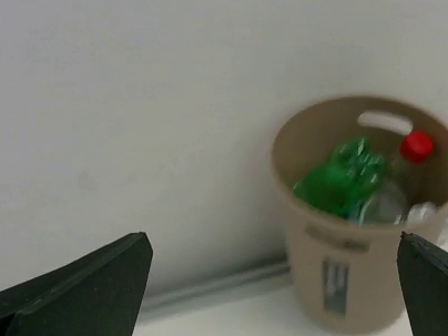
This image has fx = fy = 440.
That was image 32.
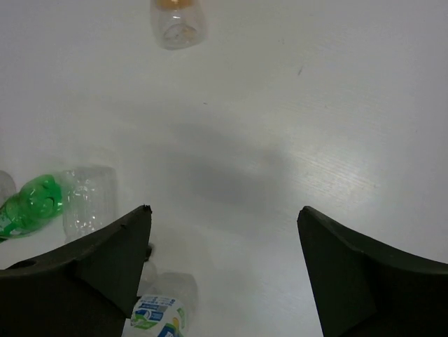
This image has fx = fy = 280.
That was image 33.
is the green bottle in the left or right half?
Left
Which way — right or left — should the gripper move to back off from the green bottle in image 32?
Left
